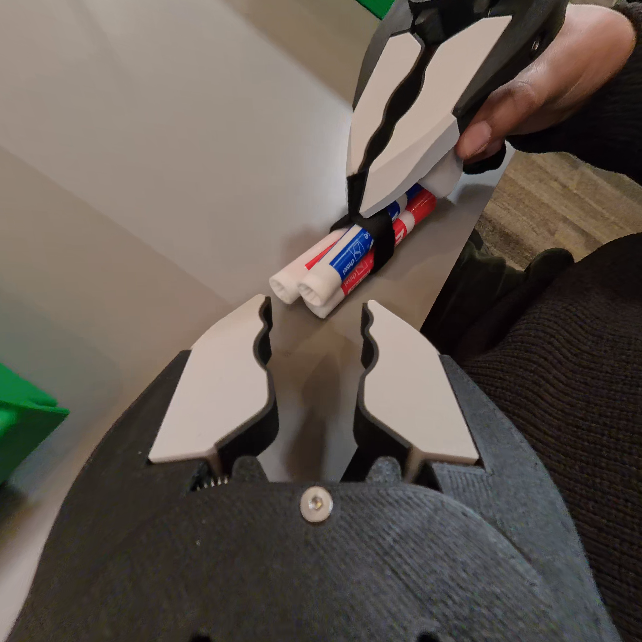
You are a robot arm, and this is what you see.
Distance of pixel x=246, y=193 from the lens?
Approx. 0.19 metres
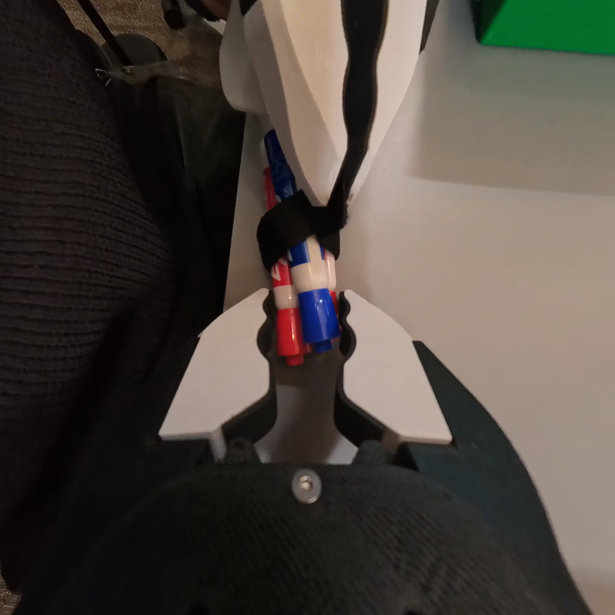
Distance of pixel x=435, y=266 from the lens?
Approx. 0.15 metres
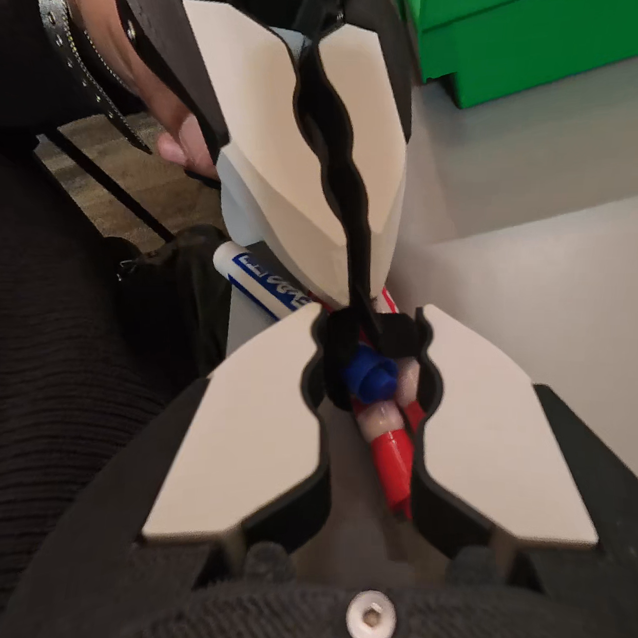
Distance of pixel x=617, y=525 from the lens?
Approx. 0.06 metres
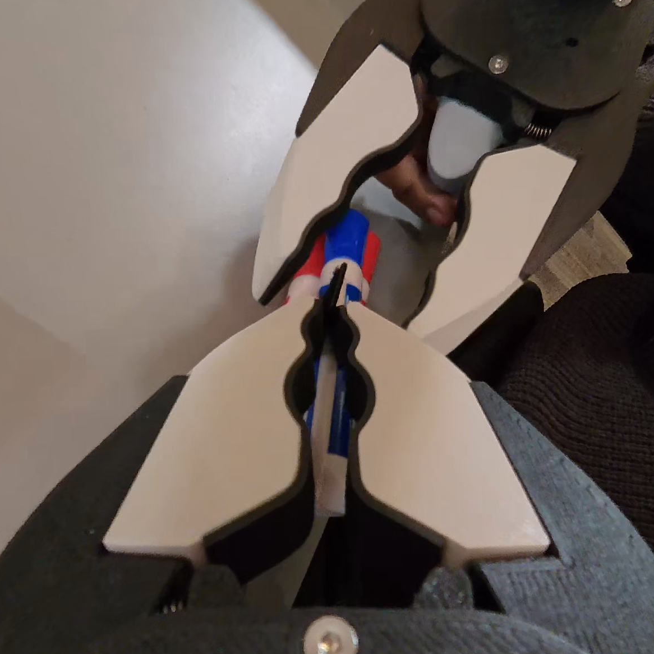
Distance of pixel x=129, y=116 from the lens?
Approx. 0.19 metres
